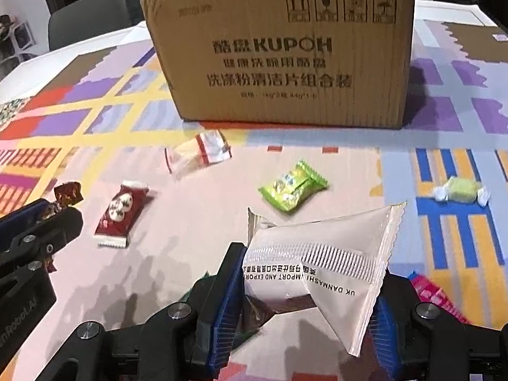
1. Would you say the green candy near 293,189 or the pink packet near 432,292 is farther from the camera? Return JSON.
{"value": "green candy"}
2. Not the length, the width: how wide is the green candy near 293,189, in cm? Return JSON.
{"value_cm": 2.6}
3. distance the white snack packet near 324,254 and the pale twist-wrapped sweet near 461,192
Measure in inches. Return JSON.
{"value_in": 6.9}
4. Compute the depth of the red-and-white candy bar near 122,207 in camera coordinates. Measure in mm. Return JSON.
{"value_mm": 233}
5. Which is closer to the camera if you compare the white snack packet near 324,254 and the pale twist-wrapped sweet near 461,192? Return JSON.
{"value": "white snack packet"}
